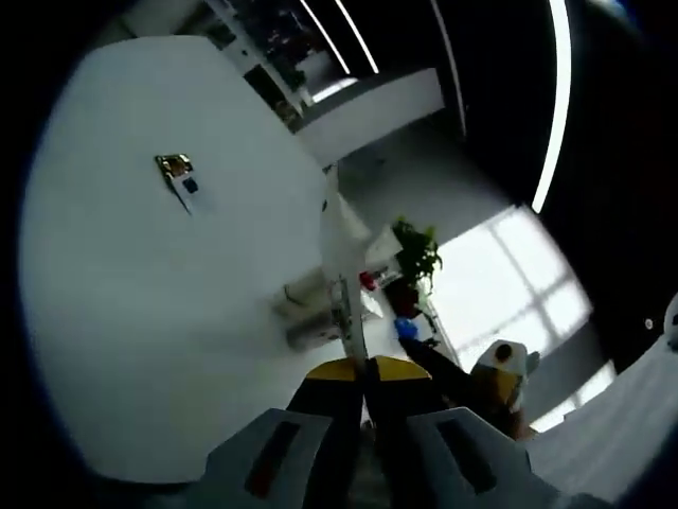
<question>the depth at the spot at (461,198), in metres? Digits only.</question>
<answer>2.608</answer>
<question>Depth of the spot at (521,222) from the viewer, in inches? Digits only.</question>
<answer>87.0</answer>
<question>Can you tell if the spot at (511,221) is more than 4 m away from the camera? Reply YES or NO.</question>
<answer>NO</answer>
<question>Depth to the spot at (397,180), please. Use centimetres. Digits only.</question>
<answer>300.2</answer>
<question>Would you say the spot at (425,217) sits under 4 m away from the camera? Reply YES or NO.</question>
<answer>YES</answer>
